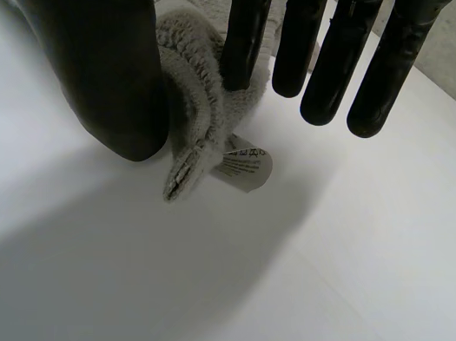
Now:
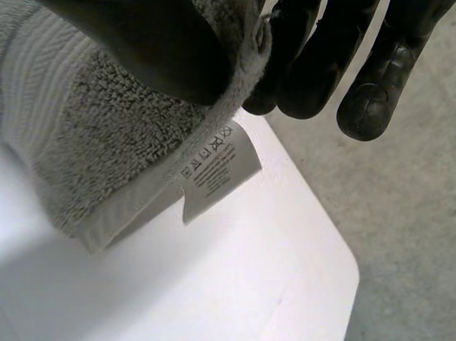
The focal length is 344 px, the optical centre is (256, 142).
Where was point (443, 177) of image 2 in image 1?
out of view
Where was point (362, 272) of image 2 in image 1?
out of view
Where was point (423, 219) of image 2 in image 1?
out of view
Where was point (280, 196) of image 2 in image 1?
out of view
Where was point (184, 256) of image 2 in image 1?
[443, 202]
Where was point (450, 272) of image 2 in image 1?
out of view
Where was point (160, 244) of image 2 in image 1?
[414, 190]
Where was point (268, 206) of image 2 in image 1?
out of view
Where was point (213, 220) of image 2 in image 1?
[437, 162]
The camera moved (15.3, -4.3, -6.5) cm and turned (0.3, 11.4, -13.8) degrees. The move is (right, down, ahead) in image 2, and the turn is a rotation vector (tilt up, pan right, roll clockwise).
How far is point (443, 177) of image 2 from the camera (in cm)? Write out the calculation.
Same point in image 1: out of view, so can't triangulate
Depth ≈ 60.5 cm
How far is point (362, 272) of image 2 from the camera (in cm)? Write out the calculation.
Same point in image 1: out of view, so can't triangulate
Depth ≈ 70.5 cm
